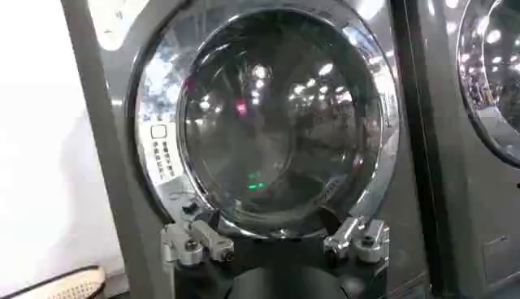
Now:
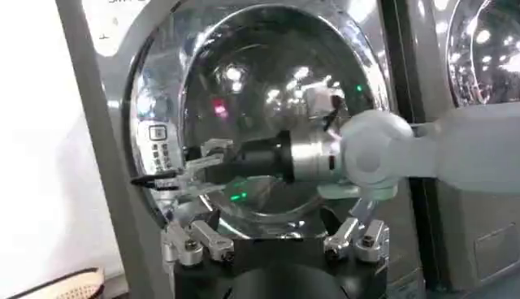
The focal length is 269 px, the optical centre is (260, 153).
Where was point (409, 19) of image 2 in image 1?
[418, 17]
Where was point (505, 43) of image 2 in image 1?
[517, 43]
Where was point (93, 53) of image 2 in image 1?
[96, 47]
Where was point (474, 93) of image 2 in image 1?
[484, 94]
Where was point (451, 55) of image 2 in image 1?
[461, 55]
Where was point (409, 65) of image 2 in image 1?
[417, 65]
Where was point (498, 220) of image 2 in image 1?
[507, 225]
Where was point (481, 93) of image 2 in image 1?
[492, 94]
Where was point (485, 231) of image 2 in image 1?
[494, 235]
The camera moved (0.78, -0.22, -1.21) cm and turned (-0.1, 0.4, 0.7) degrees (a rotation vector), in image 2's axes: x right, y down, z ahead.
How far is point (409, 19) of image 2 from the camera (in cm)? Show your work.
Match in image 1: (418, 17)
Lens distortion: small
Corrected for the turn = (418, 17) rotated by (0.1, -0.4, -0.7) degrees = (414, 15)
Shift in x = 414 - 409 = 5 px, too small to triangulate
Depth ≈ 67.5 cm
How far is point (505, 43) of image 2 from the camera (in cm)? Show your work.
Match in image 1: (517, 43)
Lens distortion: small
Corrected for the turn = (517, 43) rotated by (0.1, -0.4, -0.7) degrees = (512, 40)
Shift in x = 512 - 505 = 7 px, too small to triangulate
Depth ≈ 78.4 cm
